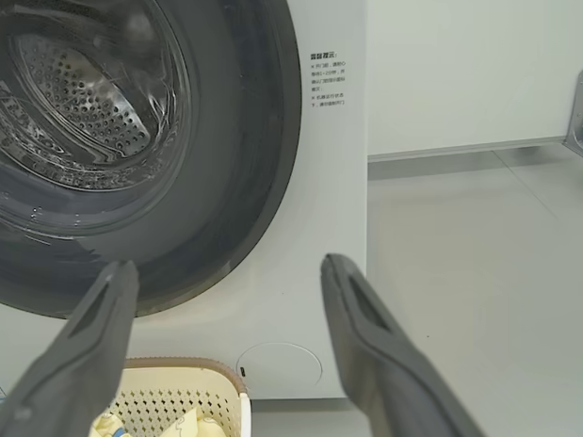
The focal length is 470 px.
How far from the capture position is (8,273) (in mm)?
462

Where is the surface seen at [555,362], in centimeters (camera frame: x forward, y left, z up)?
(68.0, -35.2, -19.3)

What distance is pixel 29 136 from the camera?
473 mm

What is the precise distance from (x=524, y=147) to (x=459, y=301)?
63.6cm

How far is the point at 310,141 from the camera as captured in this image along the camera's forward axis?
0.420 metres

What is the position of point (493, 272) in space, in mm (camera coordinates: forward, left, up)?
(849, -339, -91)

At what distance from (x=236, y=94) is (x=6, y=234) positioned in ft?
0.960

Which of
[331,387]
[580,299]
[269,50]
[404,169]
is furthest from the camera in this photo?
[404,169]

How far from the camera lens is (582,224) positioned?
94.9cm

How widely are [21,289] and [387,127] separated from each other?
84.7cm

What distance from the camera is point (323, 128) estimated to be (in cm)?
41.5

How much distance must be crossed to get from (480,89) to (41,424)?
113.3 centimetres

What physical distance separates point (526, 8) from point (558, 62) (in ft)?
0.477

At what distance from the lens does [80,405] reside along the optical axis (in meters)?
0.074

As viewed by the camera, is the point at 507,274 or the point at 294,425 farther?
the point at 507,274

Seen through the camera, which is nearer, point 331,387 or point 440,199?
point 331,387

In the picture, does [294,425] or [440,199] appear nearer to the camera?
[294,425]

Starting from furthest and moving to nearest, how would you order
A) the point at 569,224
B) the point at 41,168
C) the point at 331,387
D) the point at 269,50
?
the point at 569,224 → the point at 331,387 → the point at 41,168 → the point at 269,50

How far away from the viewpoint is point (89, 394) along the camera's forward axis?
3.06 inches

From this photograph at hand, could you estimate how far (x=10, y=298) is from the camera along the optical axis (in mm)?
477

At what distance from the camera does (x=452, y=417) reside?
7.0 cm

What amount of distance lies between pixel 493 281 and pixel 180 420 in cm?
56.7

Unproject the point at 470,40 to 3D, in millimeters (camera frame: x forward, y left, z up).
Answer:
(1003, -362, 367)
